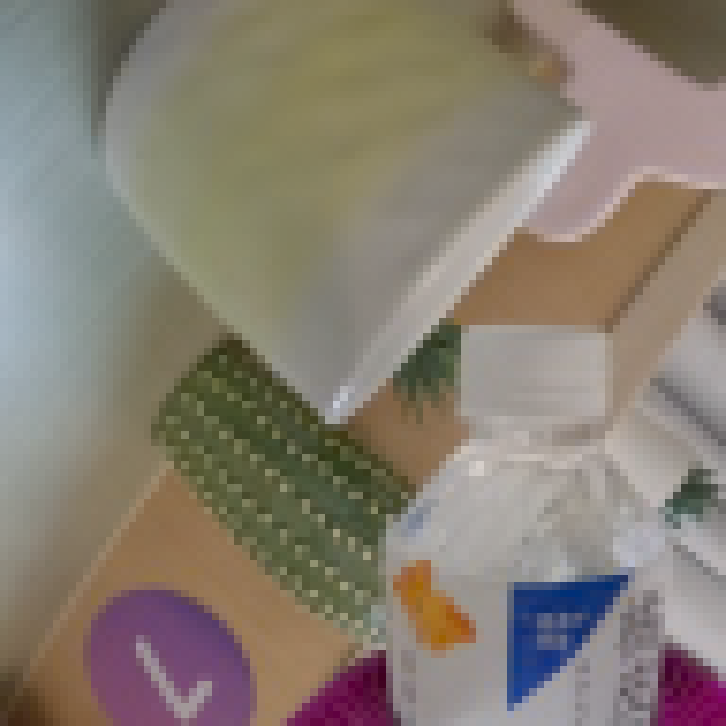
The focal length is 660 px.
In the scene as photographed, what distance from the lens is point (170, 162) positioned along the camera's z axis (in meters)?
0.126

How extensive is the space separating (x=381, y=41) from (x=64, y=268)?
4.10 inches

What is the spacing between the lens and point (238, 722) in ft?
1.192

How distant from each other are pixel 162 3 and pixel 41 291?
80mm

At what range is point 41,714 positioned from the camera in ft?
1.188

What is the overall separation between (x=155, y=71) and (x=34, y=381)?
108mm

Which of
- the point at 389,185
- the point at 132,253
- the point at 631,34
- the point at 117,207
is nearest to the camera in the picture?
the point at 389,185

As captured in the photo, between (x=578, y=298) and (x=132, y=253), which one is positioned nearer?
(x=132, y=253)

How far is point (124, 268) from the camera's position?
0.639 feet

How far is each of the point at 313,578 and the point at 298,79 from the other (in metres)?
0.240

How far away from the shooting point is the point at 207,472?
313 mm

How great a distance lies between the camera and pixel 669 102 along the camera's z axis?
266mm

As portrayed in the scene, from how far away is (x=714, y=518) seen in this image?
0.644 meters

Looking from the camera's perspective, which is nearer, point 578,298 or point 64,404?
point 64,404

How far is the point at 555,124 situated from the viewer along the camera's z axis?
110 mm

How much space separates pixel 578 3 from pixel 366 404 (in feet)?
0.951

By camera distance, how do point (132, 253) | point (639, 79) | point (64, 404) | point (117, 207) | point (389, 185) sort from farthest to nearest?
point (639, 79) → point (64, 404) → point (132, 253) → point (117, 207) → point (389, 185)

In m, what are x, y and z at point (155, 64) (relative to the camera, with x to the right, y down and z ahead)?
(-0.046, -0.061, 0.123)

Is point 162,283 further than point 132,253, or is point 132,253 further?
point 162,283

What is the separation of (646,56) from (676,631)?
0.630 meters

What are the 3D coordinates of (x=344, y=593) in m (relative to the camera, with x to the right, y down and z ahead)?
(-0.012, 0.106, 0.295)

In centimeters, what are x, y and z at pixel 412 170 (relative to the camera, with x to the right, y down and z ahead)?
(0.7, -3.2, 10.7)

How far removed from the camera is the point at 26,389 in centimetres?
18.6
